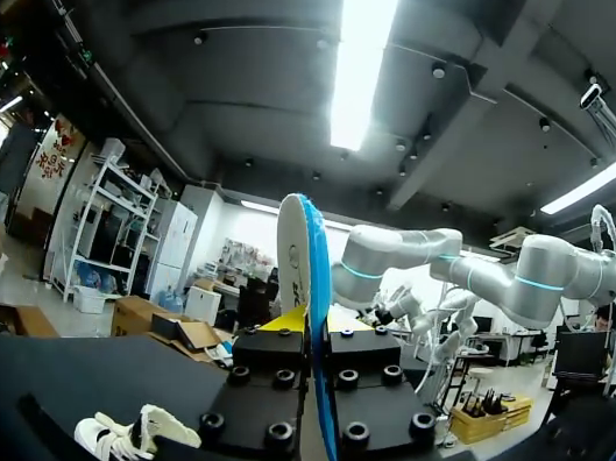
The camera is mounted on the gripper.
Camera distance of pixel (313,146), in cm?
393.7
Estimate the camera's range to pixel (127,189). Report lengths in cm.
279.9
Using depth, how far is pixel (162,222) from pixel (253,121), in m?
2.301
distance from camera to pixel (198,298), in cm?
366.8
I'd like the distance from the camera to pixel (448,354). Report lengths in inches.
57.7
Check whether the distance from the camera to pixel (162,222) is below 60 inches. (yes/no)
No
